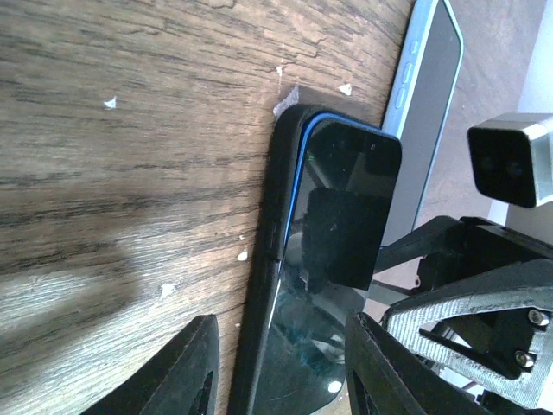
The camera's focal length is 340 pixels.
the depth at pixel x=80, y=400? Measured from the camera, pixel x=80, y=400 is 0.093m away.
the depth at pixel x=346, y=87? Measured from the camera, pixel x=346, y=87 is 0.157m away.
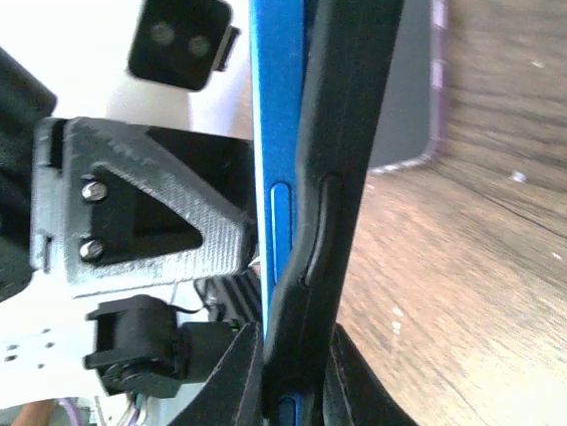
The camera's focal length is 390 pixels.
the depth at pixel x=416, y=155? Measured from the camera, pixel x=416, y=155 is 0.241m away.
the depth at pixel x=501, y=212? Measured from the camera, pixel x=501, y=212 is 0.199m away.
